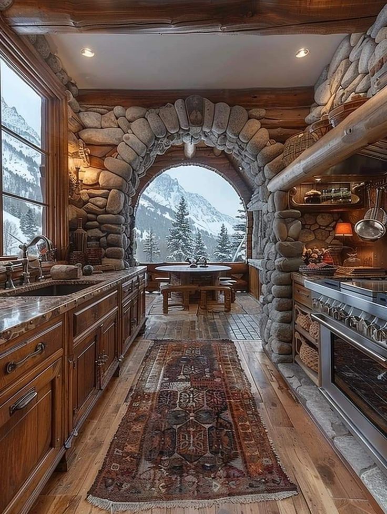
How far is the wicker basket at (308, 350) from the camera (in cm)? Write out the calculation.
Edge pixels: (295, 331), (317, 373)
Real size ~ 40.0 cm
Size in pixels = sqrt((317 - 295)**2 + (373 - 331)**2) = 47 px
Focal length ~ 320 px
Distance from the camera = focal length * real size / size in pixels = 320 * 40.0 / 47 = 272.3 cm
